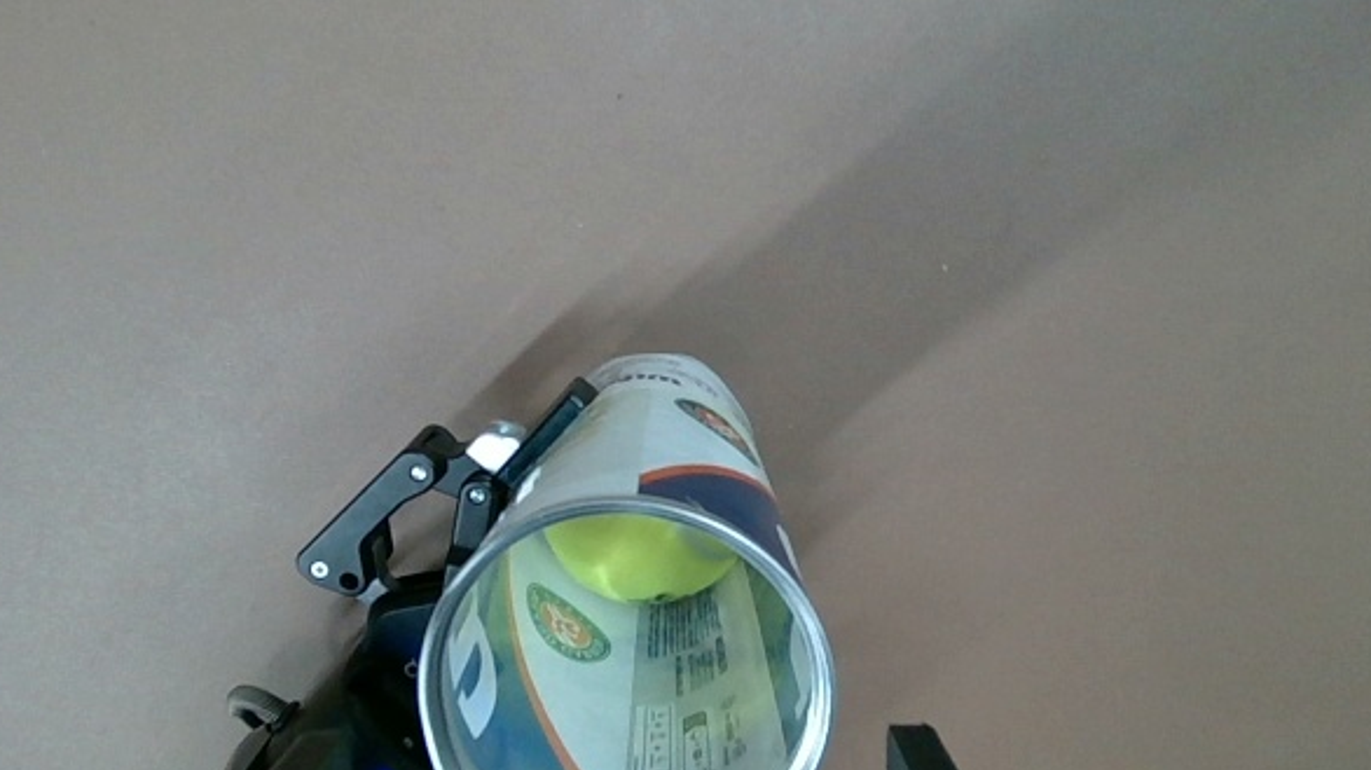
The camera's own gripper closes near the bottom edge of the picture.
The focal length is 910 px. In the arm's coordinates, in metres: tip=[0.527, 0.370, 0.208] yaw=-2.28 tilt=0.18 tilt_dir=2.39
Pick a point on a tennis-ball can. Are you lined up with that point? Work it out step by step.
Tennis-ball can: pixel (625, 679)
Going straight down, the gripper lands at: (639, 543)
Error right in the image ≈ -0.003 m
Error up in the image ≈ -0.025 m
Image right, in the arm's axes = (cos(yaw), sin(yaw)) = (cos(-2.28), sin(-2.28)) = (-0.651, -0.759)
Image up, in the arm's axes = (-sin(yaw), cos(yaw)) = (0.759, -0.651)
Move = error right × image right + error up × image up = -0.003 × (-0.651, -0.759) + (-0.025) × (0.759, -0.651) = (-0.017, 0.019) m
New position = tip + move = (0.527, 0.370) + (-0.017, 0.019) = (0.510, 0.389) m
Distance to move = √((-0.017)² + 0.019²) = 0.025 m
Lined up (within 0.02 m)? 0.025 ≥ 0.02, so no
